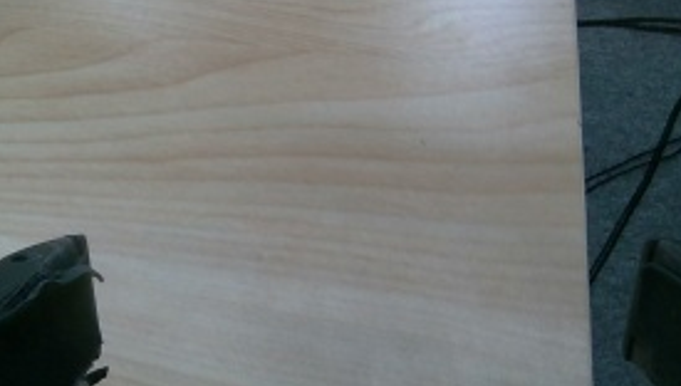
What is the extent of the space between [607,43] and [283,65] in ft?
3.434

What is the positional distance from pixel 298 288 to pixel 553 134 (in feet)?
0.287

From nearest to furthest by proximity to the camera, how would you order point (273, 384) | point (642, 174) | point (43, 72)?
point (273, 384) → point (43, 72) → point (642, 174)

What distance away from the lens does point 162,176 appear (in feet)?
0.517

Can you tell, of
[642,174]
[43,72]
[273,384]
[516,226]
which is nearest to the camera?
[273,384]

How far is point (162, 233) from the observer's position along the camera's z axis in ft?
0.481

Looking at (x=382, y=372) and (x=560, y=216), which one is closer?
(x=382, y=372)

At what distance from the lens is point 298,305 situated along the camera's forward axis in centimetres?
13.4

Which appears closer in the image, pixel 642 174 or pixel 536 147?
pixel 536 147

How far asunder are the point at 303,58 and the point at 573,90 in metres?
0.086

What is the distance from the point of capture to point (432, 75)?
0.577 feet

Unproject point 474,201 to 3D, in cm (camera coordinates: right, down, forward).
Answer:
(3.6, 0.2, 14.9)

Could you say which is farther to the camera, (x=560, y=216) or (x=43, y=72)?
(x=43, y=72)

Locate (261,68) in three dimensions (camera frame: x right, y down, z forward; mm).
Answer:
(-27, -42, 181)

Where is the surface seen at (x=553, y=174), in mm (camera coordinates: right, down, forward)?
(59, -5, 153)

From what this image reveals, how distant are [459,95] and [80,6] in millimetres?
146

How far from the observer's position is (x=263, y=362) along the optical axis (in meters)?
0.126

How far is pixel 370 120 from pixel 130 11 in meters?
0.105

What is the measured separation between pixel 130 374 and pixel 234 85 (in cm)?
9.6

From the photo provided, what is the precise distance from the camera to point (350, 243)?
0.470 feet

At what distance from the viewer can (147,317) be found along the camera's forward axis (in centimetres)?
13.3

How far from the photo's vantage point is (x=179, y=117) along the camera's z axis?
17.0 centimetres

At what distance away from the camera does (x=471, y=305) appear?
0.133 meters
